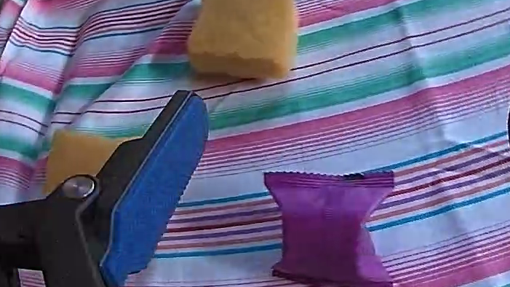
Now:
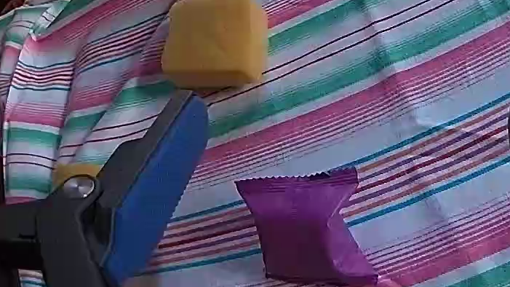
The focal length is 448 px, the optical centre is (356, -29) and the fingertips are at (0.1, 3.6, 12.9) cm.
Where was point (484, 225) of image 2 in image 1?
[503, 242]
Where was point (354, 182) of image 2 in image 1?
[390, 186]
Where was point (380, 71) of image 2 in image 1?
[411, 83]
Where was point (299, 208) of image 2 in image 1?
[332, 206]
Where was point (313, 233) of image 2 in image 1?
[346, 232]
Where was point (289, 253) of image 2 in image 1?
[313, 250]
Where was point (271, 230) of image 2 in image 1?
[298, 225]
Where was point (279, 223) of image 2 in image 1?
[309, 219]
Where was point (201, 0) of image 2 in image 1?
out of view
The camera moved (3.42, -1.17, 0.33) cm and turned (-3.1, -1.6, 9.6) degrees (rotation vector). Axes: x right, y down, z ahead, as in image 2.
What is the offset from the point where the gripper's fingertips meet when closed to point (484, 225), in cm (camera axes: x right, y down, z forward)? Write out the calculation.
Same point in image 1: (503, 242)
Lens distortion: too large to triangulate
Depth by eye ≈ 17.3 cm
Right of the camera ≈ 5.8 cm
Down from the camera ≈ 11.5 cm
From the fingertips = (right, down, depth) − fingertips = (5.8, 11.5, 17.3) − (0.1, 3.6, 12.9) = (5.7, 7.9, 4.4) cm
Between the fingers? no
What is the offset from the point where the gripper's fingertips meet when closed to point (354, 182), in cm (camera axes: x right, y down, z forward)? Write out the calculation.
Same point in image 1: (390, 186)
Lens distortion: too large to triangulate
Depth by eye ≈ 17.3 cm
Right of the camera ≈ -0.1 cm
Down from the camera ≈ 8.8 cm
From the fingertips = (right, down, depth) − fingertips = (-0.1, 8.8, 17.3) − (0.1, 3.6, 12.9) = (-0.2, 5.2, 4.4) cm
Between the fingers? no
